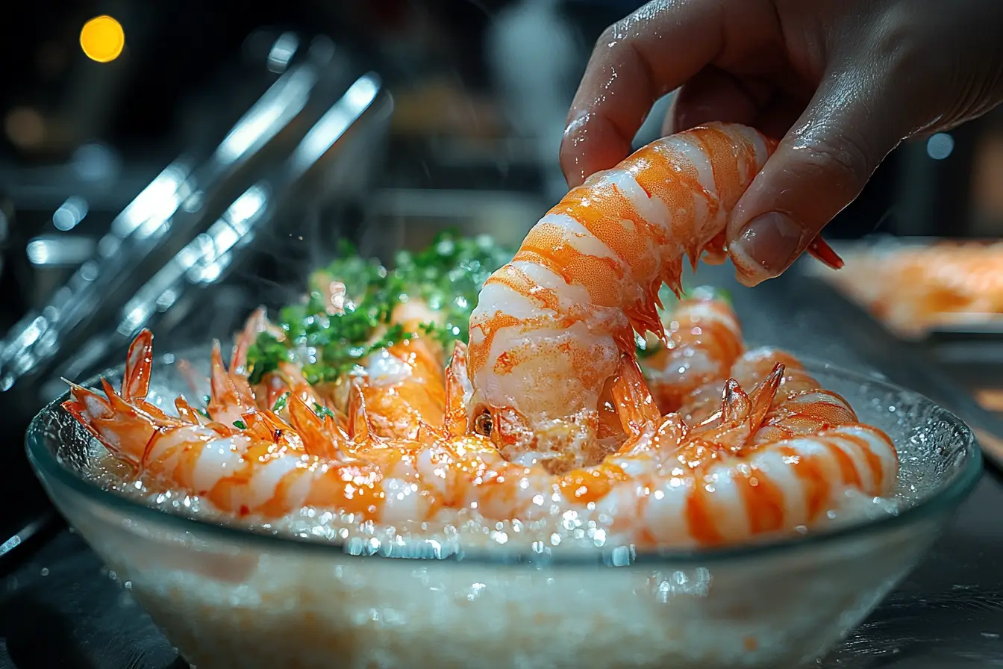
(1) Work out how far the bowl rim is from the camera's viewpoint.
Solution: 29.0 centimetres
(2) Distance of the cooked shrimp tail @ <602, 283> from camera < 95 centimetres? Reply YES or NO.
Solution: YES
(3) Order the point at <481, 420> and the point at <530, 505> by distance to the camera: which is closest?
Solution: the point at <530, 505>
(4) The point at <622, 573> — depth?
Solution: 29.1 centimetres
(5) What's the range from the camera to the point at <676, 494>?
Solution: 32.8 centimetres
